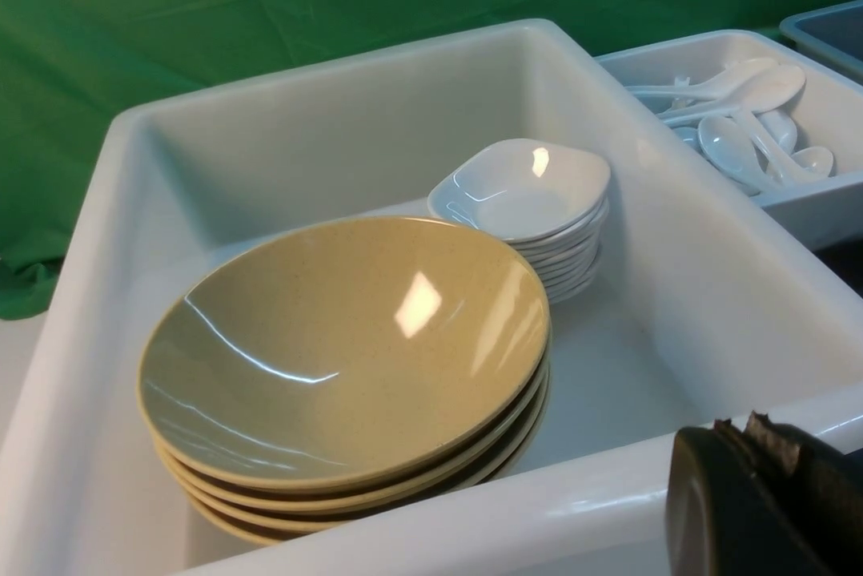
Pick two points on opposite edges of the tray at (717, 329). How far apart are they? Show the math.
Real span ≈ 40.3 cm
Opposite edges: (19, 400), (795, 241)
Span in pixels = √((795 − 19)² + (400 − 241)²) = 792 px
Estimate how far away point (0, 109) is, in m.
0.670
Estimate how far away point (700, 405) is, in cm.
47.3
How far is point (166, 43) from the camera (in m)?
0.663
